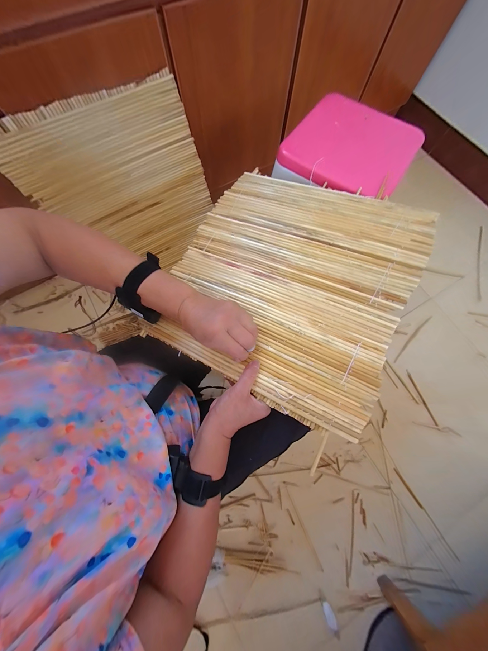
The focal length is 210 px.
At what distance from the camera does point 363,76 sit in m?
0.812

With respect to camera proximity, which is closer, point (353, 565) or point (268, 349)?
point (268, 349)

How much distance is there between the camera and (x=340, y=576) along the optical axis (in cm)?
61.6

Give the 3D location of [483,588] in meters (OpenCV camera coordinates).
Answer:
(0.682, 0.747, 0.598)

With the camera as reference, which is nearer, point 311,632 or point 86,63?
point 86,63

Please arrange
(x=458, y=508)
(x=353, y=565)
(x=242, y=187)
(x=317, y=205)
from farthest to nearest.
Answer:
(x=458, y=508) > (x=353, y=565) > (x=242, y=187) > (x=317, y=205)

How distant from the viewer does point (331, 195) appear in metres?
0.428

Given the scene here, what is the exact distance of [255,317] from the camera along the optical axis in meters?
0.353

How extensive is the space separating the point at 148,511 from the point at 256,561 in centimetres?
62.1

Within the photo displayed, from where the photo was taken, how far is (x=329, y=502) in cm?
65.6

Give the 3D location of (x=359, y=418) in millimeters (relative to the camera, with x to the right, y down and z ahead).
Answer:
(152, 123, 277)

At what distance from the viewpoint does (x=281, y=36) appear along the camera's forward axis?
56.9 centimetres

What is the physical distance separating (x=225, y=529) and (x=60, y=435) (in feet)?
2.231

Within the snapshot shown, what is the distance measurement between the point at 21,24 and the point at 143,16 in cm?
21.4

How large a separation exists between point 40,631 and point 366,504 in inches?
31.97

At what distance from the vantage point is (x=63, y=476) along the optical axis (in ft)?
0.587

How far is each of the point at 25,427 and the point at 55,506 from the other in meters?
0.069

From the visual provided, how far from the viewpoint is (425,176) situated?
1.087m

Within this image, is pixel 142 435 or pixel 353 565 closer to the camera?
pixel 142 435

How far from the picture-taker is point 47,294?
0.799 metres

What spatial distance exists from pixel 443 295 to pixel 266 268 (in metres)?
0.885

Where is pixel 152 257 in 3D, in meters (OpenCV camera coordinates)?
(-0.137, -0.101, 0.314)

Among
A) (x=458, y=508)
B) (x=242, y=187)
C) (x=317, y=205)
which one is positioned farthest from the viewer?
(x=458, y=508)
